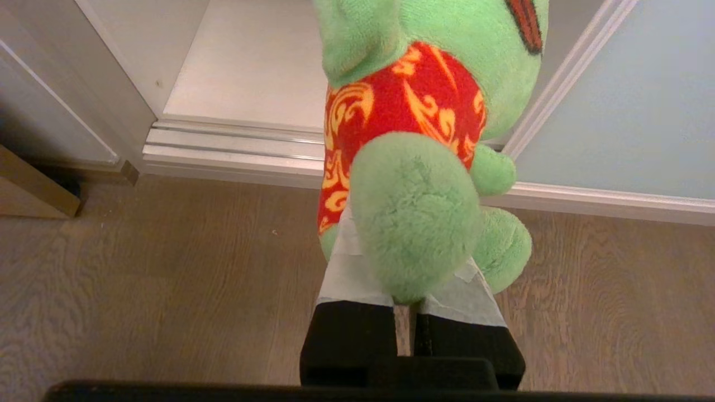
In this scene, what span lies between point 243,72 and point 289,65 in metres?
0.11

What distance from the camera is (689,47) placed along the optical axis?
0.43 metres

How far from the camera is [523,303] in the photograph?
0.72m

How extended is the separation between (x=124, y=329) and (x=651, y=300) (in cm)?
103.9

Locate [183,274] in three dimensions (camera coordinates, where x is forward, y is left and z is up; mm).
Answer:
(708, 348, -142)

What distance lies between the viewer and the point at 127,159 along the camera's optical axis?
29.37 inches

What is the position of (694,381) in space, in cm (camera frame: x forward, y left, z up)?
(67.4, -62.7, -33.6)

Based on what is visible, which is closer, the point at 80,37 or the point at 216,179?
the point at 80,37

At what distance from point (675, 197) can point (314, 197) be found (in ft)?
2.47

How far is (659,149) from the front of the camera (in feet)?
1.97

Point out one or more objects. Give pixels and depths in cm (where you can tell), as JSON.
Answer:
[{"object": "green frog", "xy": [424, 140]}, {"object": "door track", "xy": [234, 144], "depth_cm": 76.0}]

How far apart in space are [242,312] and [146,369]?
18.5cm

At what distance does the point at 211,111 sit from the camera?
0.79 meters

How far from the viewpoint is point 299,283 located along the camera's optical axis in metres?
0.71

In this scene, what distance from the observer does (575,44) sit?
1.445 ft

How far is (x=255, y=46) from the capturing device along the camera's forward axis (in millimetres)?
874

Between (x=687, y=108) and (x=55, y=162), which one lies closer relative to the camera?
(x=687, y=108)
